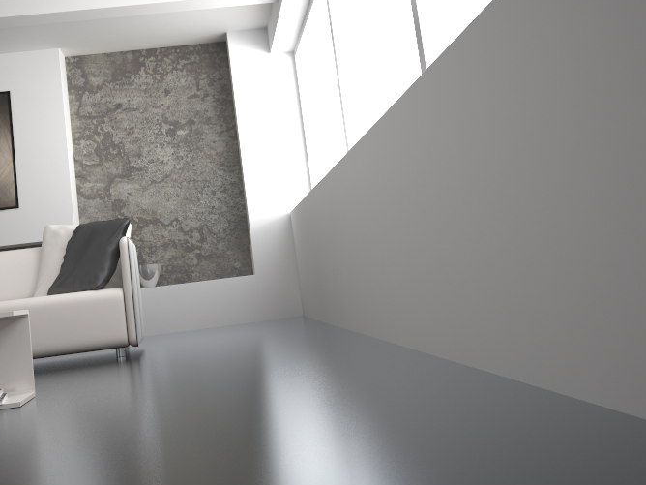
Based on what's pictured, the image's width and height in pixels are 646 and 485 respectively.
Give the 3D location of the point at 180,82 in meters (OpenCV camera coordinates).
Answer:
(-1.27, -1.42, 7.46)

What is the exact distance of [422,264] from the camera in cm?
289

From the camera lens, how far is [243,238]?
7.46 m

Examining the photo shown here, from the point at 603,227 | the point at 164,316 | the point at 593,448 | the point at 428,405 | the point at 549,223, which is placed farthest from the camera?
the point at 164,316

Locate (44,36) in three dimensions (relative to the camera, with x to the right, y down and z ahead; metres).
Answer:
(-2.26, -1.67, 6.70)

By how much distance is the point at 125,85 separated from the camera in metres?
7.40

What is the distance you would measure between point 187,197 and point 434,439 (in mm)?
6080

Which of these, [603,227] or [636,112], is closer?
[636,112]

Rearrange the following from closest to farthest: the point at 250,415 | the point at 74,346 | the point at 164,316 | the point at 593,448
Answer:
the point at 593,448 < the point at 250,415 < the point at 74,346 < the point at 164,316

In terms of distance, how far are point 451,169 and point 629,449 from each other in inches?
48.0

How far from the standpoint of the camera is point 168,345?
211 inches

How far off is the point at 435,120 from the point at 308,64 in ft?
16.2

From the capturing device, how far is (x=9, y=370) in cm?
311

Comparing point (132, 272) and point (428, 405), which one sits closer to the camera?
point (428, 405)

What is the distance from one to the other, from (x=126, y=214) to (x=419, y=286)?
4837 mm

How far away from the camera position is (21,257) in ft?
17.2

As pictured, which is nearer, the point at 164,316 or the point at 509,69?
the point at 509,69

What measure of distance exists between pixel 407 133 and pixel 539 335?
1.10 metres

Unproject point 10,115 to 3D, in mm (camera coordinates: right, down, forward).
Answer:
(-2635, -1061, 6983)

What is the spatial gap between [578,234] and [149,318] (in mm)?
5763

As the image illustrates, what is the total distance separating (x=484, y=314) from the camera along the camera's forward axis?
7.51ft

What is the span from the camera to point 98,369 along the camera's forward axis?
408cm

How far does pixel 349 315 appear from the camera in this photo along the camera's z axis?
4634mm
